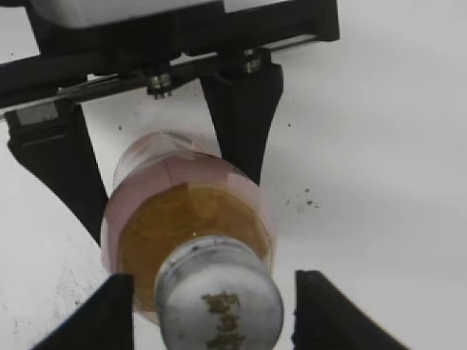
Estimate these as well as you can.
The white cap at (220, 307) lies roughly 13 mm from the fingertips.
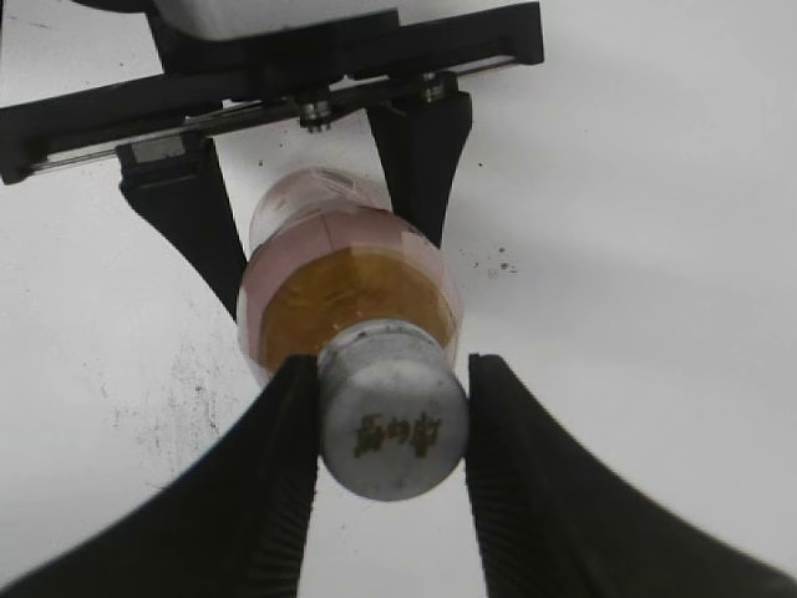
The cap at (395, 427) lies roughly 8 mm from the fingertips.
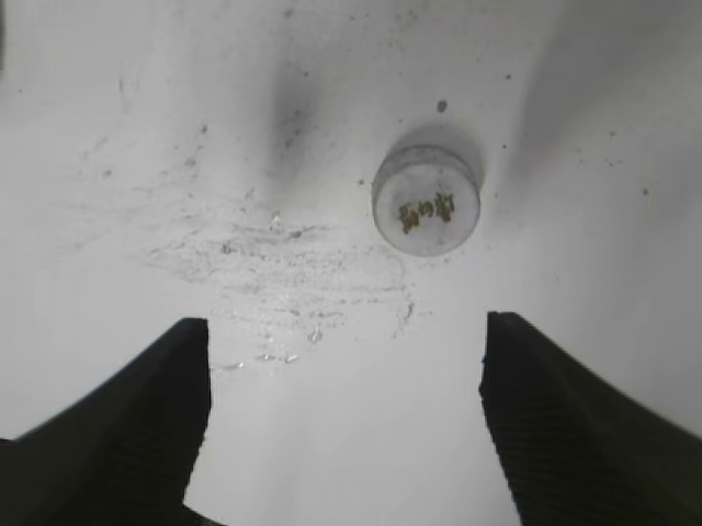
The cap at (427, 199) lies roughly 48 mm from the fingertips.
